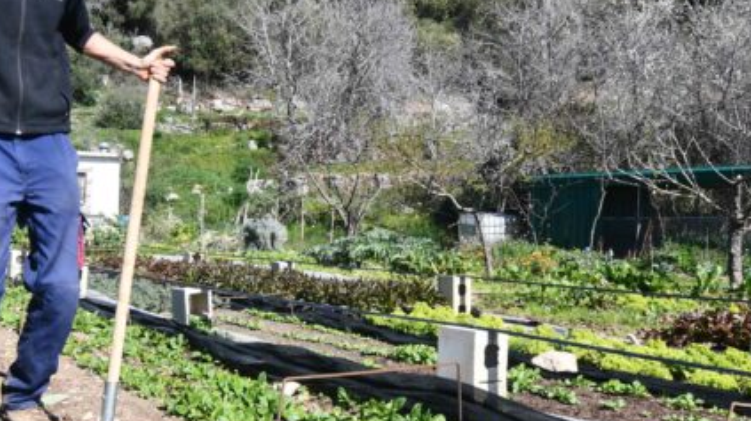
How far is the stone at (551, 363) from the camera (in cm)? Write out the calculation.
Edge pixels: (531, 360), (578, 363)
True size ≈ 32.1 cm
Size in the image = √((578 − 531)² + (363 − 360)²) = 47 px
Focal length ≈ 820 px
Depth = focal length × true size / size in the image = 820 × 32.1 / 47 = 560.0 cm
